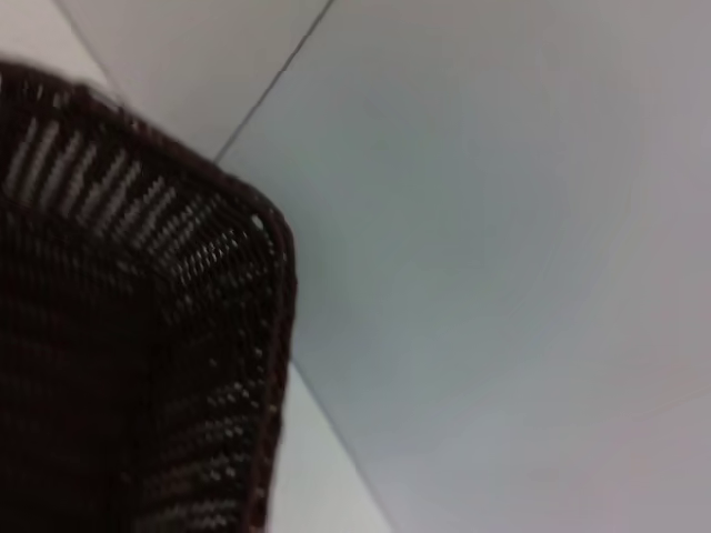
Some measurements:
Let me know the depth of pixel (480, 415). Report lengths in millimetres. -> It's 419mm away.
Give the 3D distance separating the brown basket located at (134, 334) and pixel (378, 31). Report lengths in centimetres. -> I'd say 22.8cm.
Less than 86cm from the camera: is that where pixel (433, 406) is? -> yes
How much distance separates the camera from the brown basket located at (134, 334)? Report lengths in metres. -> Approximately 0.399m.
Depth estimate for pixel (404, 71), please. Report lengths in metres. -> Somewhere near 0.390m.
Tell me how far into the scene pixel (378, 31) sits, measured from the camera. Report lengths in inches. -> Depth: 15.5in.
